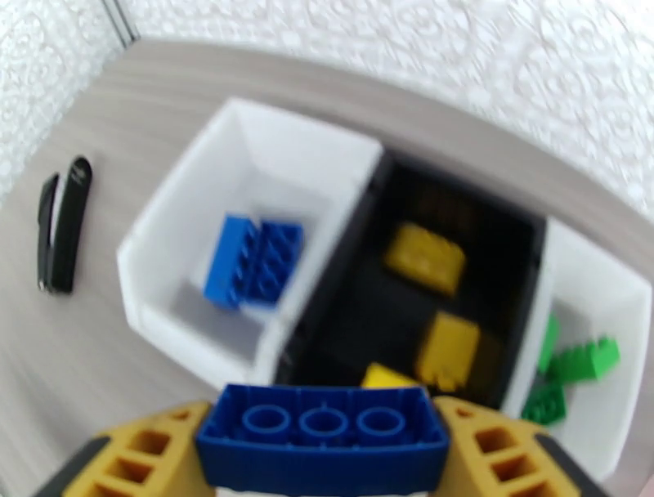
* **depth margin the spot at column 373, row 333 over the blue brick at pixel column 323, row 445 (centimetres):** 17.0
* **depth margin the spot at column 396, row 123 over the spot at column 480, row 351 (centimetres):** 12.2
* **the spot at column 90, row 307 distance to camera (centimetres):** 25.8
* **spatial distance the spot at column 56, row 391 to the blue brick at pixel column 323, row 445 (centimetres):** 31.7
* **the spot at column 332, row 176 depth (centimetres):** 25.2
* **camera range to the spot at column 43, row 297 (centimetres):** 26.3
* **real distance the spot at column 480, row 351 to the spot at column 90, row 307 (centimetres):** 32.5
